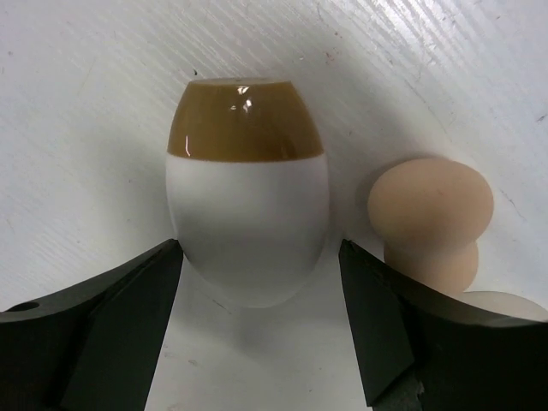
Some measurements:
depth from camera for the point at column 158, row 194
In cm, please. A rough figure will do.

about 15 centimetres

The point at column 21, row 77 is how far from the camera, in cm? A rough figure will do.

about 13 centimetres

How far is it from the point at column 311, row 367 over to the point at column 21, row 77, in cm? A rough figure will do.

about 19 centimetres

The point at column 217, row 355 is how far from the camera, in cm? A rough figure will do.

about 19 centimetres

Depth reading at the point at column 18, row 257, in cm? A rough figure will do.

about 18 centimetres

